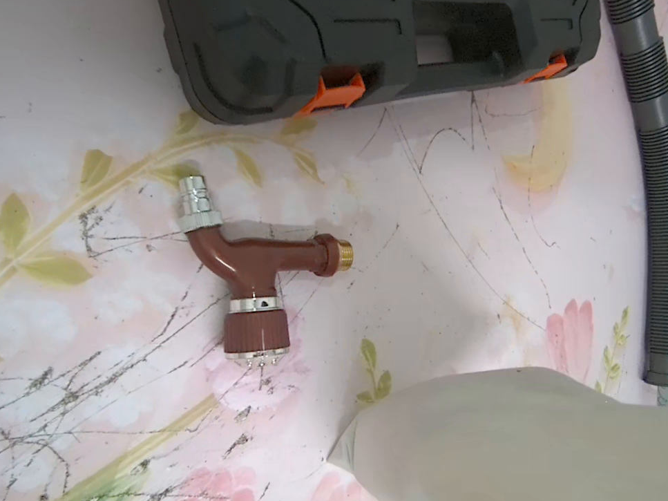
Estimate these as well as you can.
Measured point to point, the brown tap fitting @ (251, 275) and the grey corrugated hose @ (657, 160) are 0.60 m apart.
Compared with the brown tap fitting @ (251, 275), the grey corrugated hose @ (657, 160) is farther from the lens by 0.32 m.
The estimated depth of pixel (204, 413) from the camera is 0.28 m.
Given pixel (479, 111) and pixel (564, 43), the farther one from the lens is pixel (479, 111).
In camera coordinates, pixel (12, 343) has a depth of 0.24 m.
Judging by eye, pixel (345, 370) is 0.34 m from the camera.
